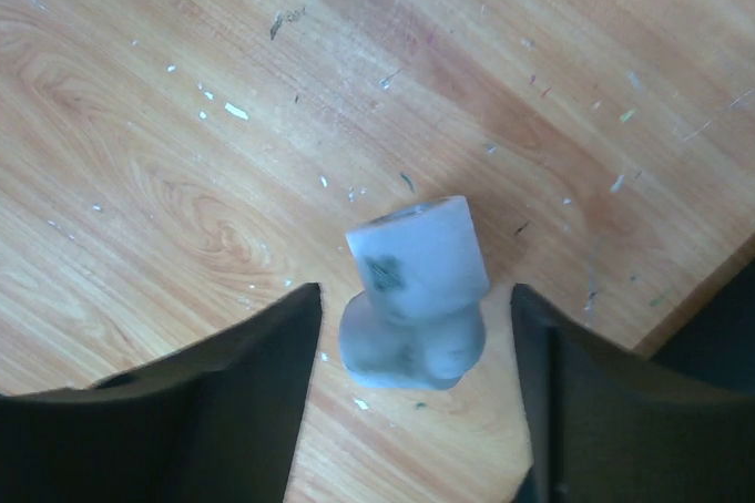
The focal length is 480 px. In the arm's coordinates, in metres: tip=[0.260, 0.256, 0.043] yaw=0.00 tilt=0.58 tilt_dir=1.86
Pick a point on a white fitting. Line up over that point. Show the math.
White fitting: pixel (412, 334)
Going straight down, the gripper lands at: (414, 296)
Error right in the image ≈ 0.004 m
Error up in the image ≈ -0.002 m
Image right, in the arm's axes = (cos(yaw), sin(yaw)) = (cos(0.00), sin(0.00)) = (1.000, 0.000)
Image up, in the arm's axes = (-sin(yaw), cos(yaw)) = (0.000, 1.000)
Move = error right * image right + error up * image up = 0.004 * (1.000, 0.000) + (-0.002) * (0.000, 1.000) = (0.004, -0.002) m
Goal = tip + move = (0.260, 0.256) + (0.004, -0.002) = (0.264, 0.254) m
Distance to move = sqrt(0.004^2 + (-0.002)^2) = 0.004 m
Lined up before the move (within 0.02 m)? 0.004 < 0.02, so yes
